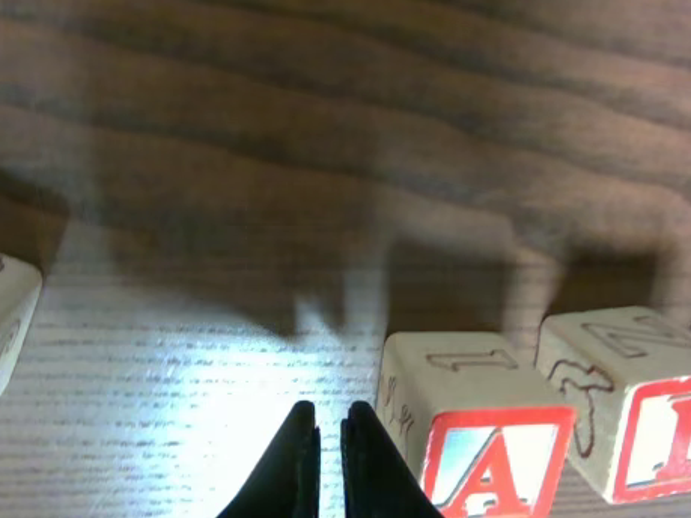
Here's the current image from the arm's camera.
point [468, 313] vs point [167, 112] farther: point [468, 313]
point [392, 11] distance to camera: 9.2 centimeters
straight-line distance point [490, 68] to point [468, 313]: 5.4 centimeters
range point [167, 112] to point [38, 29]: 2.4 centimeters
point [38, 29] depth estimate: 8.1 centimeters
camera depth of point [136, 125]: 8.9 centimeters
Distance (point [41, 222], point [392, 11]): 7.8 centimeters
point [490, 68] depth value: 9.9 centimeters
